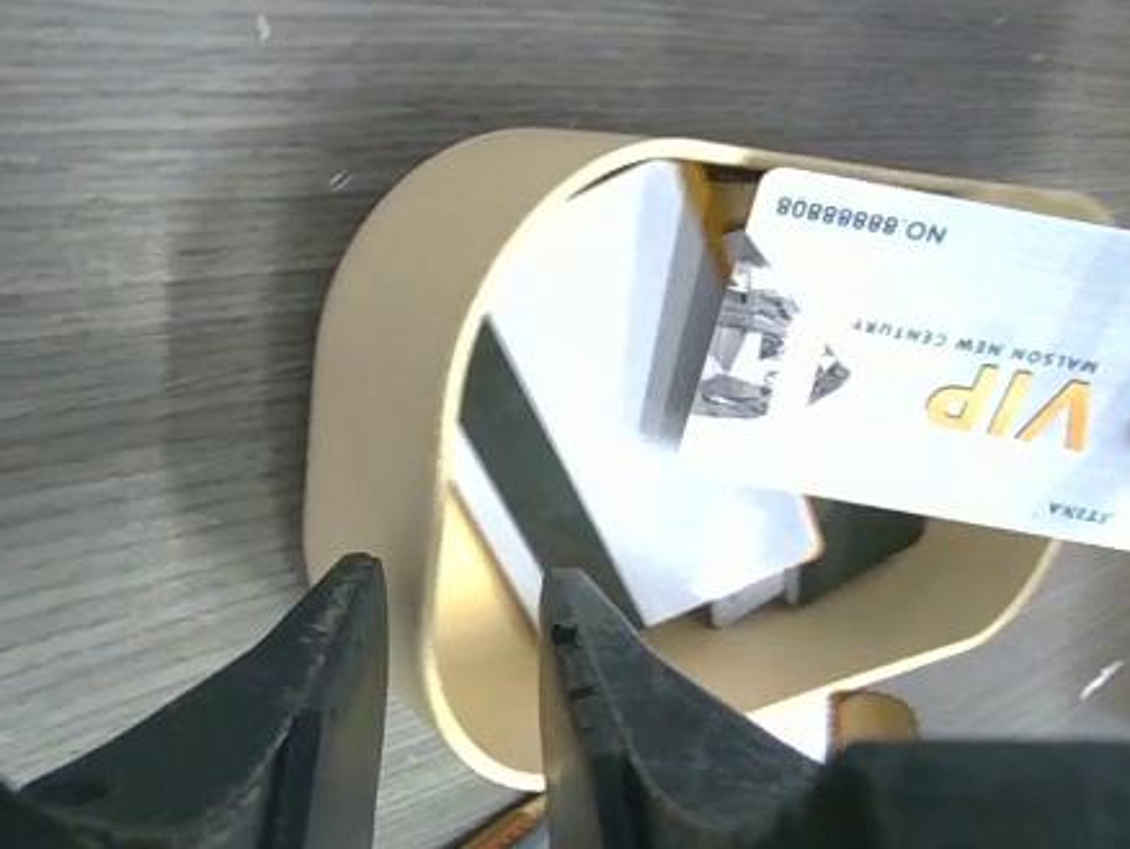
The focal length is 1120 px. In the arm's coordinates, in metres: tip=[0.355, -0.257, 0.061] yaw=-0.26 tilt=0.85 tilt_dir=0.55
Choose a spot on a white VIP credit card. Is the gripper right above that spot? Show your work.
White VIP credit card: at (955, 341)
Spot straight below the gripper: (341, 519)
Offset right in the image ≈ 0.079 m
Offset up in the image ≈ 0.026 m
Image right, in the arm's axes = (cos(yaw), sin(yaw)) = (cos(-0.26), sin(-0.26)) = (0.966, -0.257)
Image up, in the arm's axes = (-sin(yaw), cos(yaw)) = (0.257, 0.966)
Move = offset right * image right + offset up * image up = 0.079 * (0.966, -0.257) + 0.026 * (0.257, 0.966) = (0.083, 0.005) m
Target = tip + move = (0.355, -0.257) + (0.083, 0.005) = (0.438, -0.252) m
Length of the move = sqrt(0.083^2 + 0.005^2) = 0.083 m
Lined up (within 0.02 m)? 0.083 >= 0.02, so no
